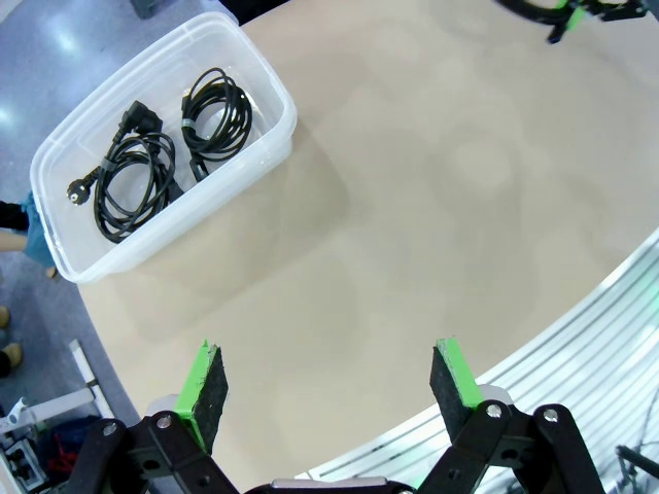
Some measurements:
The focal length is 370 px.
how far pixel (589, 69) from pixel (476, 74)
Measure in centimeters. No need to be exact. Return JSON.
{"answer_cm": 22}
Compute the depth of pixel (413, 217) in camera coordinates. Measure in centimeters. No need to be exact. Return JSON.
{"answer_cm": 45}
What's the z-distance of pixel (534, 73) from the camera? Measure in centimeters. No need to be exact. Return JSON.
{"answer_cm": 45}
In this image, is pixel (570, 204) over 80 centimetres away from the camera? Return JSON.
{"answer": false}
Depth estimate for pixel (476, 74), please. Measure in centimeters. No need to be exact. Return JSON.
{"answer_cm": 45}
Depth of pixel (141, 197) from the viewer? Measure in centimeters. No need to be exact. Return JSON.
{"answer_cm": 47}
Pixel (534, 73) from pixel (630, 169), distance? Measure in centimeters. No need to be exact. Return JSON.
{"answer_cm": 21}
